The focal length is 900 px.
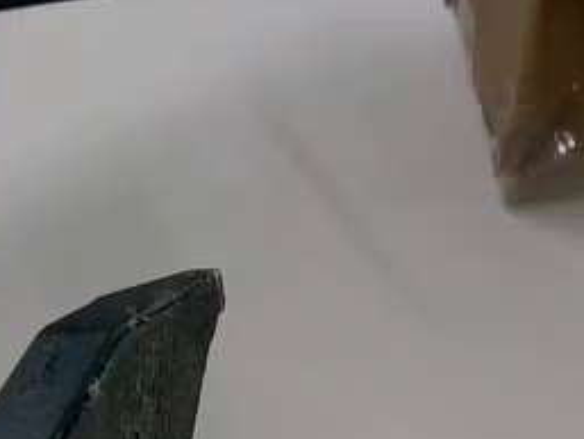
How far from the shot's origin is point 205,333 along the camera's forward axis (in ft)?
0.323

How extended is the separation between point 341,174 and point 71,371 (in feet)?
1.099

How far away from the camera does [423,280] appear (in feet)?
1.103

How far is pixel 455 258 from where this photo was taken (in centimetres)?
34.4

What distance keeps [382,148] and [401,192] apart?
0.038 meters

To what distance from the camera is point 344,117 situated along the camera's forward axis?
448 mm

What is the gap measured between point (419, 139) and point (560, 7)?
0.345ft

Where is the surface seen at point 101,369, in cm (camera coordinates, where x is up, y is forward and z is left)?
(-1.2, 7.4, 1.5)

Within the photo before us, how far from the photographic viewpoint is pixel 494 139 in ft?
1.187

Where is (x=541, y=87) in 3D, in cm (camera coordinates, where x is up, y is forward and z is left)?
(5.3, 34.5, -9.9)

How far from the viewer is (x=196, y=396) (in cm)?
9.7

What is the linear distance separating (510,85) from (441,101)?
0.338 feet

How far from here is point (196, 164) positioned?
42.8 centimetres

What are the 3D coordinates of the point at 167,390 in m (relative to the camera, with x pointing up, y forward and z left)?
(-0.016, 0.088, 0.012)

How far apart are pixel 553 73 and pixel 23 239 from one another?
0.761 feet

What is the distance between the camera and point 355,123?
44.0cm

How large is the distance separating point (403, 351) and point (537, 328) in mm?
47

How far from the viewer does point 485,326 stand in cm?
30.7
